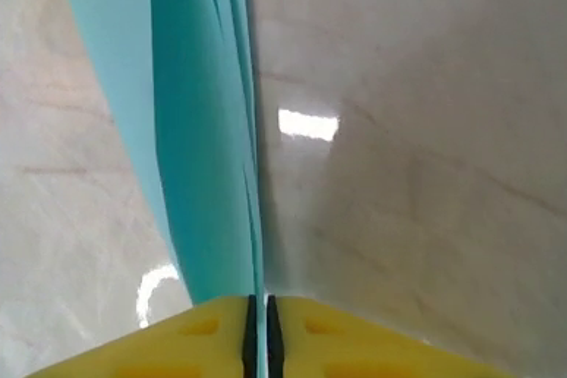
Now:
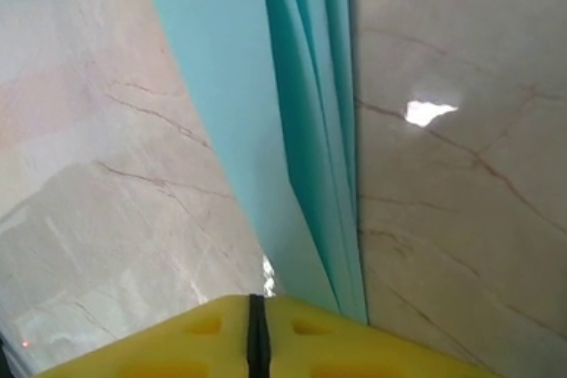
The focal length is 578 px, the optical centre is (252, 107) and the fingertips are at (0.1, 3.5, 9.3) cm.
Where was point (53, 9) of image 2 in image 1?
out of view
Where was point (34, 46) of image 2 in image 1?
out of view
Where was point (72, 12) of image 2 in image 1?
out of view
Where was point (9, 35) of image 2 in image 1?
out of view
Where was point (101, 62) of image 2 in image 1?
[18, 68]
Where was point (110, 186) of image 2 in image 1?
[27, 188]
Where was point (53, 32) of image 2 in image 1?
out of view
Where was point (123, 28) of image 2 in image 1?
[43, 34]
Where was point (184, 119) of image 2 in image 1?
[105, 110]
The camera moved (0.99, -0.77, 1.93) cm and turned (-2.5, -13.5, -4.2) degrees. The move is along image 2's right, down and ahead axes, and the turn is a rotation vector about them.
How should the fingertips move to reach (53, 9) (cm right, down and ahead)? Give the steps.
Same point in image 1: out of view, so can't triangulate
Depth ~ 11.7 cm
Right of the camera = (x - centre x) * depth / focal length = (53 - 252) * 11.7 / 578 = -4.0 cm
Down from the camera = (y - centre y) * depth / focal length = (9 - 107) * 11.7 / 578 = -2.0 cm
Offset = (right, down, depth) - fingertips = (-4.0, -2.0, 11.7) - (0.1, 3.5, 9.3) = (-4.1, -5.5, 2.4) cm
If I closed now, would that point be between the fingertips? no
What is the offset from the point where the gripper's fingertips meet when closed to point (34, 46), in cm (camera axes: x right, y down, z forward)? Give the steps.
Same point in image 1: out of view, so can't triangulate
Depth ~ 13.2 cm
Right of the camera = (x - centre x) * depth / focal length = (34 - 252) * 13.2 / 578 = -5.0 cm
Down from the camera = (y - centre y) * depth / focal length = (46 - 107) * 13.2 / 578 = -1.4 cm
Offset = (right, down, depth) - fingertips = (-5.0, -1.4, 13.2) - (0.1, 3.5, 9.3) = (-5.1, -4.9, 3.9) cm
If I closed now, would that point be between the fingertips? no
